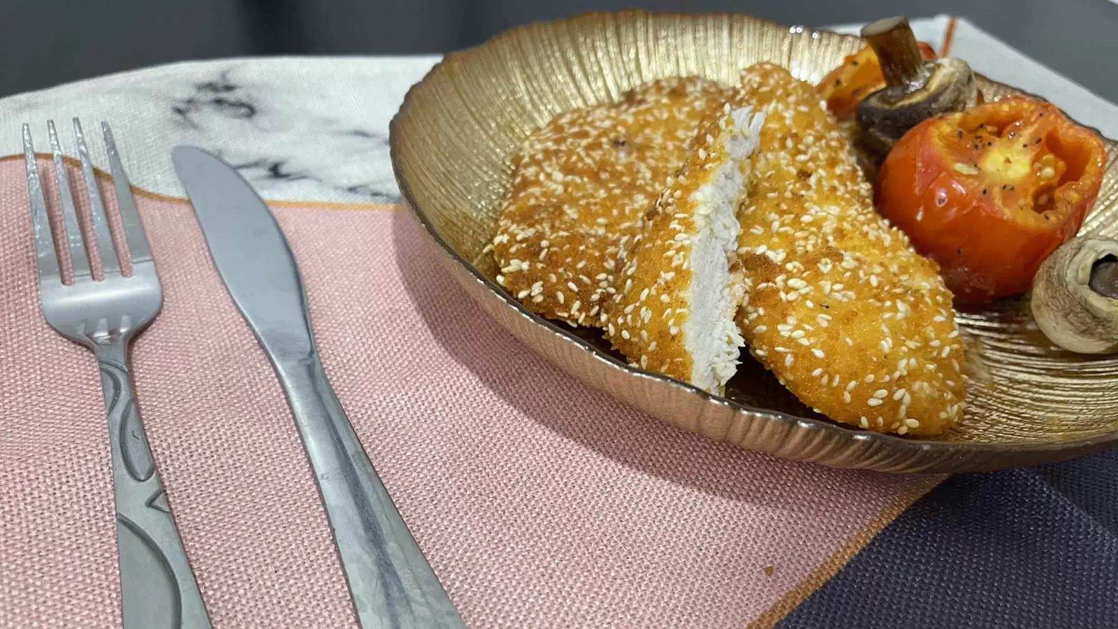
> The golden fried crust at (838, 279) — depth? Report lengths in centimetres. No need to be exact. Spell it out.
twenty-four centimetres
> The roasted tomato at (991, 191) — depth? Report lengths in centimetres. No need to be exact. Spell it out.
twenty-seven centimetres
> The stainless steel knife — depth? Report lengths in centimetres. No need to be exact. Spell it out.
twenty-three centimetres
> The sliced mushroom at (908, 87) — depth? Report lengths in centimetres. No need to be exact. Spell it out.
twenty-nine centimetres
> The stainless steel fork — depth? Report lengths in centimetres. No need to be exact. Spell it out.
twenty-four centimetres
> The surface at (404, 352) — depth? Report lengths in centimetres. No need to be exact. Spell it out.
twenty-five centimetres
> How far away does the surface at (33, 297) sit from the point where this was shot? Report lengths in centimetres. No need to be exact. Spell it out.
twenty-five centimetres
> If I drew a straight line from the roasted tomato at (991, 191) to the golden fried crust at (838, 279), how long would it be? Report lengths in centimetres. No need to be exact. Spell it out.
six centimetres
